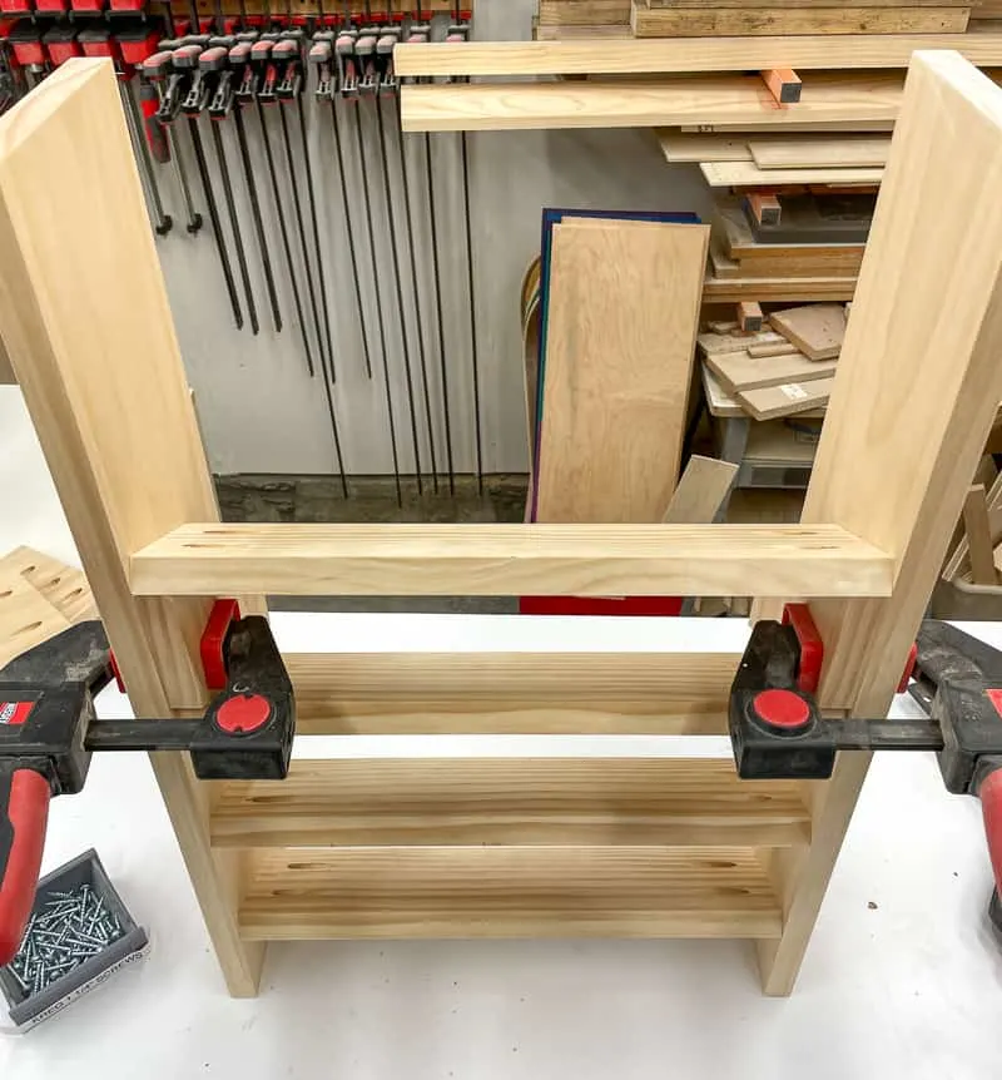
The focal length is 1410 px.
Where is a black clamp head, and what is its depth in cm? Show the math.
Pixel: (775, 712)
Edges: (759, 623), (788, 778)
Apparent size = sqrt((788 - 759)**2 + (778 - 623)**2) = 158 px
Physical size ~ 9.3 cm
Distance from the camera = focal length * physical size / apparent size = 1410 * 9.3 / 158 = 83.0 cm
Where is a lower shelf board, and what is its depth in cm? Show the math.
Pixel: (512, 803)
Edges: (217, 803), (803, 803)
Apparent size = 803 - 217 = 586 px
Physical size ~ 39.1 cm
Distance from the camera = focal length * physical size / apparent size = 1410 * 39.1 / 586 = 94.1 cm
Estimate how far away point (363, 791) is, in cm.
94.9
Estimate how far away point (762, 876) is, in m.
1.016
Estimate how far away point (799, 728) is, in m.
0.828
